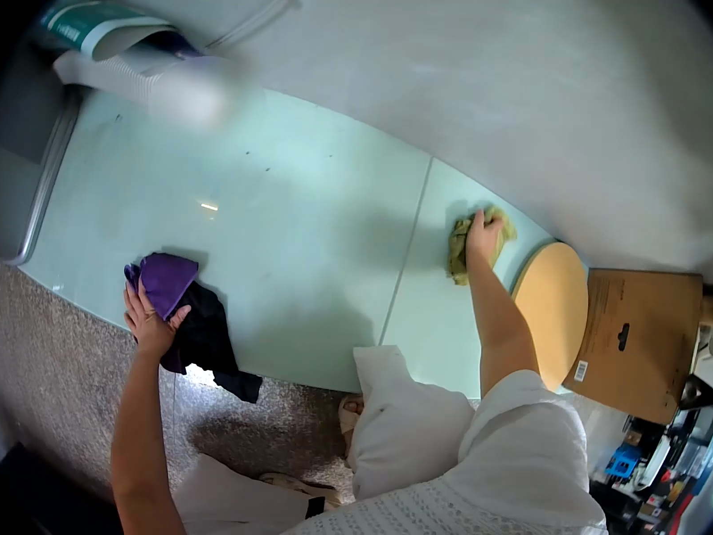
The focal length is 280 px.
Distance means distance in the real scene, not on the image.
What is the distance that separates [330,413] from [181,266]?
437 millimetres

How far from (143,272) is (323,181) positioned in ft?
1.128

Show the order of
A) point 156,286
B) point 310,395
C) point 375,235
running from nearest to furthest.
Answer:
point 156,286 < point 375,235 < point 310,395

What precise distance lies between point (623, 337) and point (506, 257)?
54.7 centimetres

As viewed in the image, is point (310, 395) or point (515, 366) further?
point (310, 395)

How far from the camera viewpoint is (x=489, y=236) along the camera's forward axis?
1.633 feet

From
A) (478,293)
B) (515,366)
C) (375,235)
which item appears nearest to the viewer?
(515,366)

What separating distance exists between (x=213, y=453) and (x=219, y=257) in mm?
475

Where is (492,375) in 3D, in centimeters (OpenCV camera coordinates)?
(17.3, 13.8, 30.1)

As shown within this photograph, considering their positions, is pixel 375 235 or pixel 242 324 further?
pixel 375 235

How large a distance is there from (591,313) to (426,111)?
0.862 meters

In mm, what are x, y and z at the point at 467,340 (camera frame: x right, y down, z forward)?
(237, 155, 540)

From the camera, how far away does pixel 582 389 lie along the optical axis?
0.612 meters

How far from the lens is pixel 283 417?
52.6 centimetres

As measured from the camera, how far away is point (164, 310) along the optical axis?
0.335 m

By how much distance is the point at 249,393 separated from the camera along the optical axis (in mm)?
499

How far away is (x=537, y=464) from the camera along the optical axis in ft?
0.407

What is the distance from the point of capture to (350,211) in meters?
0.475

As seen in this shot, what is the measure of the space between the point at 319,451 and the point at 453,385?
0.356 meters

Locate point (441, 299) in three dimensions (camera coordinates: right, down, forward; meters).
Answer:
(0.170, 0.065, 0.526)

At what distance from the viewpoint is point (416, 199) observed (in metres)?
0.509

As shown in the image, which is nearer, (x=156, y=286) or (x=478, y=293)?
(x=156, y=286)

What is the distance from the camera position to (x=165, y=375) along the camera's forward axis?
1.468 ft
